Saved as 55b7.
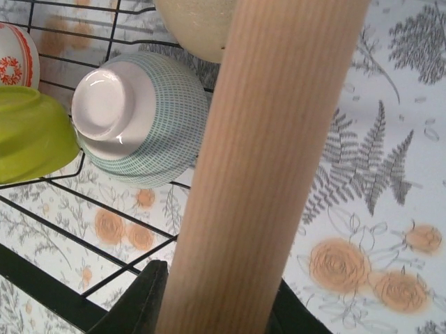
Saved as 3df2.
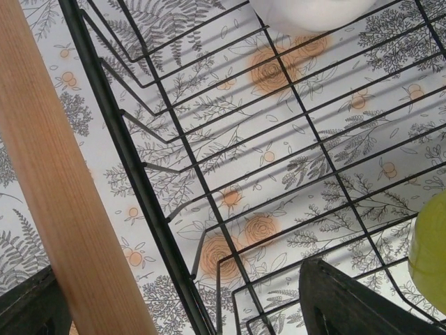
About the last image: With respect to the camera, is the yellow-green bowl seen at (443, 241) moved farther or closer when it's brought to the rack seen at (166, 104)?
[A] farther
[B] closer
[A]

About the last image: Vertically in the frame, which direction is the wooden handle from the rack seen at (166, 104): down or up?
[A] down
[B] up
[A]

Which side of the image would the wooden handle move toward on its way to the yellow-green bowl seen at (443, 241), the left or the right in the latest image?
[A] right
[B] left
[A]

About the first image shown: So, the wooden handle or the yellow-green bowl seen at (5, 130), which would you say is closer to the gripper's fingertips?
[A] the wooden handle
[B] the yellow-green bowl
[A]

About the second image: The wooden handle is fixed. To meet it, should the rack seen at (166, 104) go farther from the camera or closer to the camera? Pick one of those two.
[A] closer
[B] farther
[A]

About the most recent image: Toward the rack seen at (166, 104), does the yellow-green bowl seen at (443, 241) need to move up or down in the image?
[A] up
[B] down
[A]

